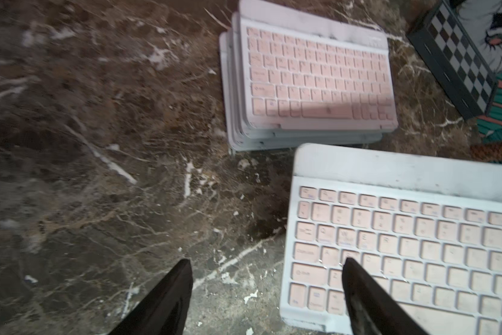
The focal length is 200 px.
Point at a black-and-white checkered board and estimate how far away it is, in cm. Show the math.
Pixel: (454, 61)
Edge pixels: (425, 14), (489, 108)
Size in pixels = √((489 − 425)² + (108 − 14)²) = 114 px
Real size ≈ 25.6 cm
Distance from the camera = focal length × real size ÷ size in pixels = 200 × 25.6 ÷ 114 = 44.9 cm
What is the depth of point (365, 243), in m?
0.17
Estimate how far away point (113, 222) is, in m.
0.21
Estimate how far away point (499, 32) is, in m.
0.50
